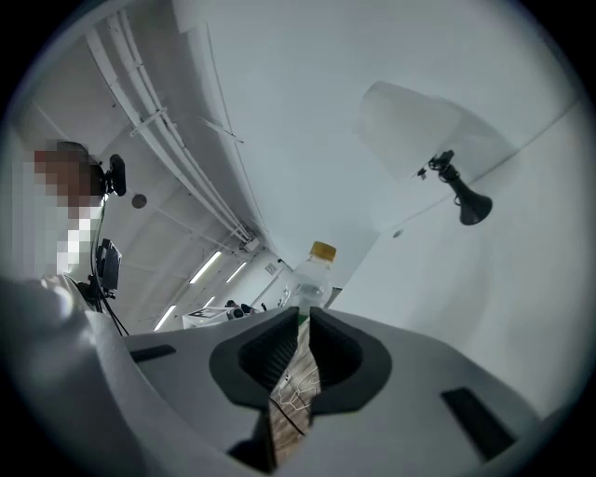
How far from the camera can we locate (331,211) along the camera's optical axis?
1016mm

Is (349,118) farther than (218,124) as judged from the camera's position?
No

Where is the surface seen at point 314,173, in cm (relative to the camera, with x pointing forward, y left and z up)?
(82.2, -9.2, 41.3)

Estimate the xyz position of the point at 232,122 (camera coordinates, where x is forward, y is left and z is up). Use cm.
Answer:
(90.8, 56.3, 98.8)

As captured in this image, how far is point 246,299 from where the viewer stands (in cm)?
598.8

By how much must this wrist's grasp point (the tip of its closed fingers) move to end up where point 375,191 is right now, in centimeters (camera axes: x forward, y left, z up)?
(49.2, -36.8, 28.4)

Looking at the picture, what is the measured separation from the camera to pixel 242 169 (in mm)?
1563

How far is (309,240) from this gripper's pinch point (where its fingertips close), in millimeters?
1814

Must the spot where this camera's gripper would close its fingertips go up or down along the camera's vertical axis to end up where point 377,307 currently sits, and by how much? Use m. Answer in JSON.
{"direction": "down", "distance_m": 0.126}

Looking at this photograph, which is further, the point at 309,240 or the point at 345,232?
the point at 309,240

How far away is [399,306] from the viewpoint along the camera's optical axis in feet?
0.85

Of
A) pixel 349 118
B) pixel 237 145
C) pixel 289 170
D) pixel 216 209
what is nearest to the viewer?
pixel 349 118

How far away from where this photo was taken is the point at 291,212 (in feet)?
5.28

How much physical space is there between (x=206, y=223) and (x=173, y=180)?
168.1cm

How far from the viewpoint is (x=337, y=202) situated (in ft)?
2.90

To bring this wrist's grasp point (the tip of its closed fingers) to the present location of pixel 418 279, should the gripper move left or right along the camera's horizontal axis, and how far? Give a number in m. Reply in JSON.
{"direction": "right", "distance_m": 0.282}

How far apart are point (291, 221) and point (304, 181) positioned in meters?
0.88

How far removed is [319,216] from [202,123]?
1.87 metres

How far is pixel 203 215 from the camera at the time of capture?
3.45 meters

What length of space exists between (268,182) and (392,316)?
1.47 metres

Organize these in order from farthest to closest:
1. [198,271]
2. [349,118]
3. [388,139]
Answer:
1. [198,271]
2. [349,118]
3. [388,139]

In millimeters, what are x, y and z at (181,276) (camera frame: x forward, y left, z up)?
(3852, 4002, -1223)

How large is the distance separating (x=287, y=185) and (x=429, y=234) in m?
1.09

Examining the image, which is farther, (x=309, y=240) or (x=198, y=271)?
(x=198, y=271)

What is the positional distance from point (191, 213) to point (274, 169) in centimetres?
324.2

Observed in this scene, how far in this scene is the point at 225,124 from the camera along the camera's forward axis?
3.249 ft

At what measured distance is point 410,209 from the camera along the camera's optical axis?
0.52 m
